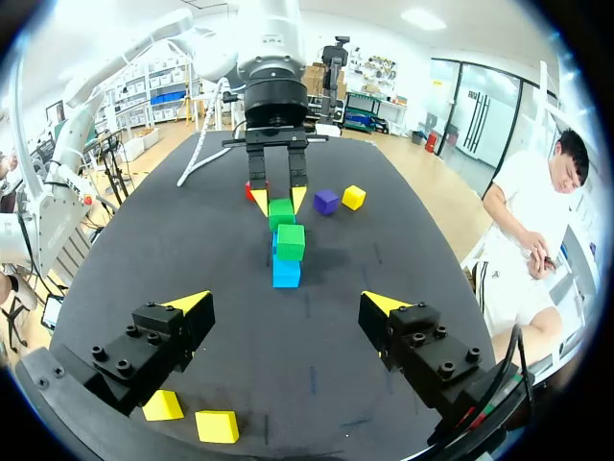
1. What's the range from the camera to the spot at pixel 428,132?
3825 mm.
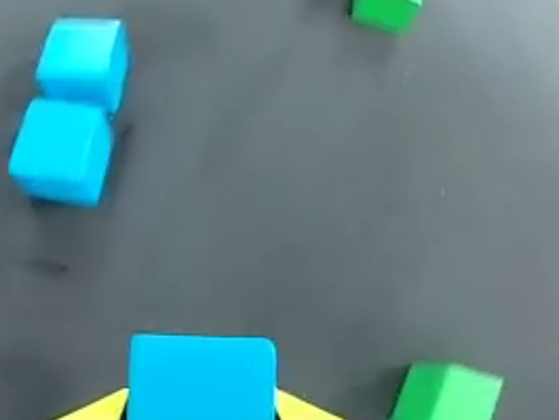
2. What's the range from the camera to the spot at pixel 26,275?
155 mm.
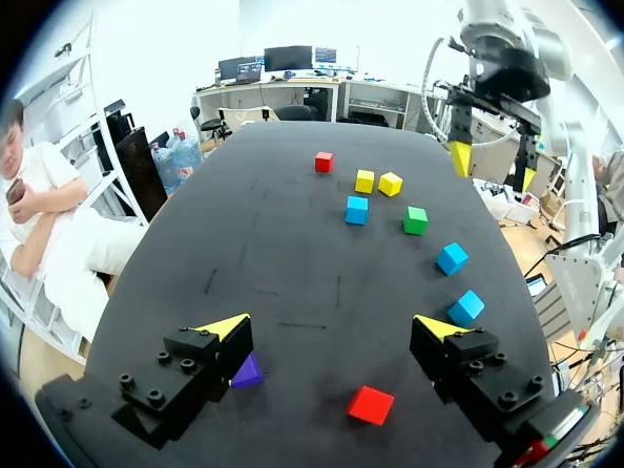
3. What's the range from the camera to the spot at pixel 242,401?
163 mm.
